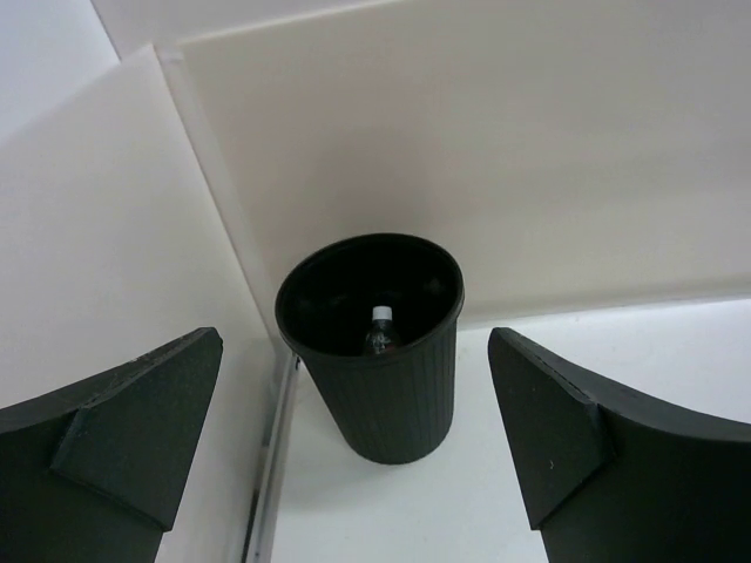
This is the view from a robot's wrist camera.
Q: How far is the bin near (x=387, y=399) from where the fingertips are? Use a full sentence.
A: The Euclidean distance from the gripper fingertips to the bin is 41.6 cm.
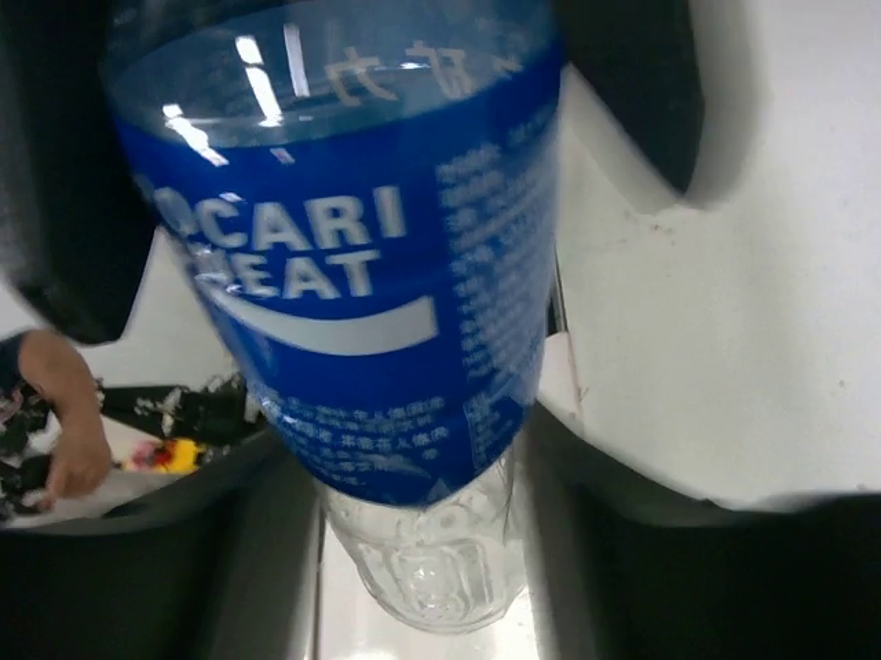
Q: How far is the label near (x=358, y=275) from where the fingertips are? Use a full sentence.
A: The Euclidean distance from the gripper fingertips to the label near (x=358, y=275) is 8.7 cm.
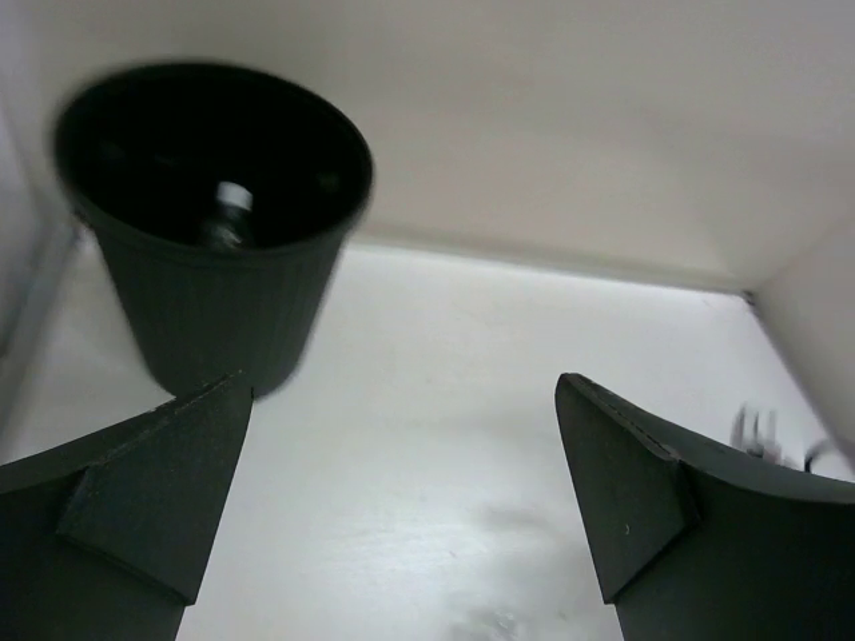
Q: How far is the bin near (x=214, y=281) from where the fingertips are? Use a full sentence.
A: The Euclidean distance from the gripper fingertips to the bin is 26.5 cm.
